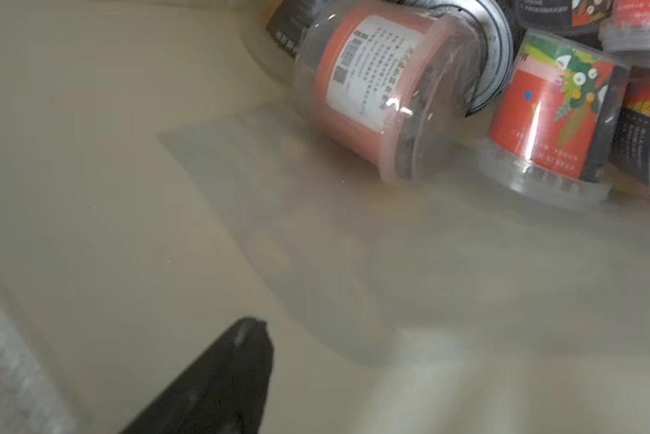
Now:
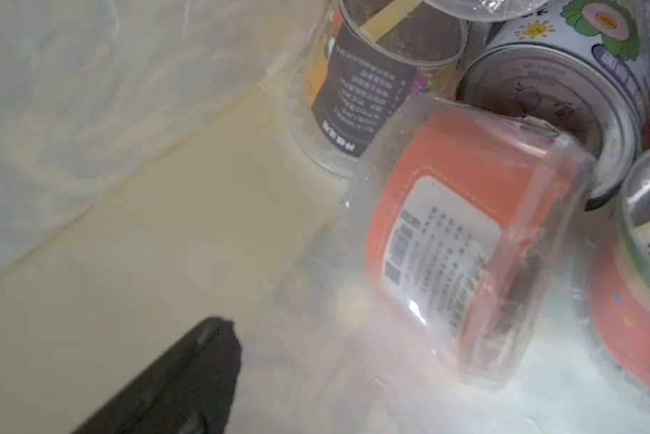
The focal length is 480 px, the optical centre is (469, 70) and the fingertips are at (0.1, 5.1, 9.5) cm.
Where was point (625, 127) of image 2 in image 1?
[504, 41]
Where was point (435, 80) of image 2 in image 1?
out of view
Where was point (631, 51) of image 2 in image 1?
[508, 2]
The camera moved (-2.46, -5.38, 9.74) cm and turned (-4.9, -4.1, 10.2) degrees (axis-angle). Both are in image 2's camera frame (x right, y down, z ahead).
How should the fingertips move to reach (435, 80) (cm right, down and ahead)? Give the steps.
Match in image 1: out of view, so can't triangulate
Depth by eye ≈ 18.8 cm
Right of the camera = (x - centre x) * depth / focal length = (435 - 469) * 18.8 / 480 = -1.3 cm
Down from the camera = (y - centre y) * depth / focal length = (80 - 70) * 18.8 / 480 = 0.4 cm
From the fingertips = (right, down, depth) - fingertips = (-1.3, 0.4, 18.8) - (0.1, 5.1, 9.5) = (-1.4, -4.7, 9.3) cm
Between the fingers? no
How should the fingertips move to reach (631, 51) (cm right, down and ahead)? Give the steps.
Match in image 1: (508, 2)
Lens distortion: small
With the camera's turn undone = (508, 2) rotated by (4.9, 4.1, -10.2) degrees = (527, -50)
Shift in x = 527 - 631 = -104 px
Pixels from centre = 527 - 469 = 58 px
Depth = (focal length * move right - pixels from centre * move ahead) / shift = (480 * (-2.46) - 58 * 9.74) / (-104) = (-1180.8 - 564.92) / (-104) = -1745.72 / (-104) = 16.8 cm
Right of the camera = (x - centre x) * depth / focal length = (631 - 469) * 16.8 / 480 = 5.7 cm
Down from the camera = (y - centre y) * depth / focal length = (51 - 70) * 16.8 / 480 = -0.7 cm
From the fingertips = (right, down, depth) - fingertips = (5.7, -0.7, 16.8) - (0.1, 5.1, 9.5) = (5.6, -5.8, 7.3) cm
Between the fingers? no
